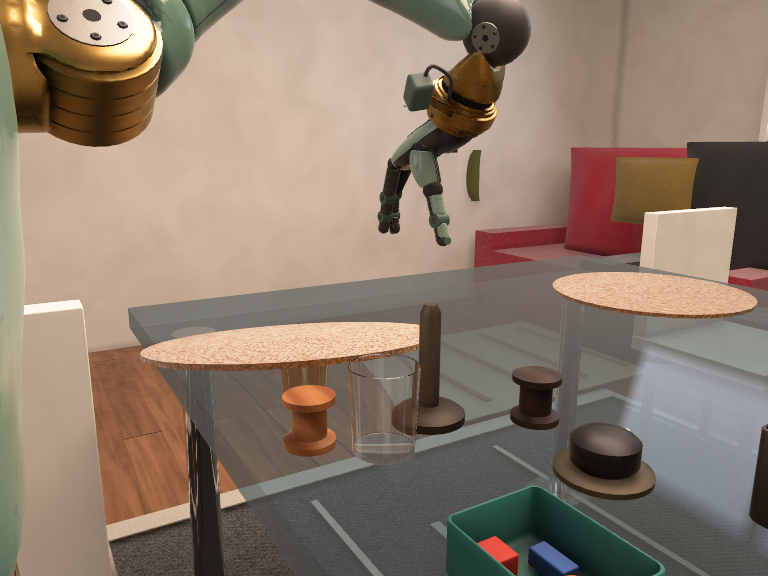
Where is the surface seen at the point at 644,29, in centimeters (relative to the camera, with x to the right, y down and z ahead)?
(200.2, -198.7, 477.0)

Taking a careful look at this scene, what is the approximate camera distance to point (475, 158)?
14.371 feet

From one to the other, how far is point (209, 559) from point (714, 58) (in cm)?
456.4

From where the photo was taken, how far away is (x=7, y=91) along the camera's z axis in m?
0.265

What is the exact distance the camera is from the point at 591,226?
4061 mm

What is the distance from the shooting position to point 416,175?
57.9 cm

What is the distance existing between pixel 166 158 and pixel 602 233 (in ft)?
8.818

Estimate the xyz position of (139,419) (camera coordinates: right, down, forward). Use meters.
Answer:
(-1.003, 0.539, 2.545)

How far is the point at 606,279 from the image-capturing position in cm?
157.1

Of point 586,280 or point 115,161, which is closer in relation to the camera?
point 586,280

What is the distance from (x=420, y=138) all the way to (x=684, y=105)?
469.2cm

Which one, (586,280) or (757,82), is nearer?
(586,280)

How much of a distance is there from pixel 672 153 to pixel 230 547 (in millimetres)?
3164

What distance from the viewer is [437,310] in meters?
0.729

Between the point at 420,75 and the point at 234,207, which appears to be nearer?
the point at 420,75

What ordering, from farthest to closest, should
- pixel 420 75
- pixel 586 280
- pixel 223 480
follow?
1. pixel 223 480
2. pixel 586 280
3. pixel 420 75

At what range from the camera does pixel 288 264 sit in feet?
12.650

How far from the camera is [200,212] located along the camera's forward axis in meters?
3.520

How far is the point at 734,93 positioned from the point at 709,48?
0.386 m

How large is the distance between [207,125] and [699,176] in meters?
2.668

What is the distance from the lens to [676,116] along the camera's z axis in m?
4.620

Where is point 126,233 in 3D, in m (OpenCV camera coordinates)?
(-1.386, -0.293, 3.341)

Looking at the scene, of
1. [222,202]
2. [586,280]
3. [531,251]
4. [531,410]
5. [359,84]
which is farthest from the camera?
[531,251]
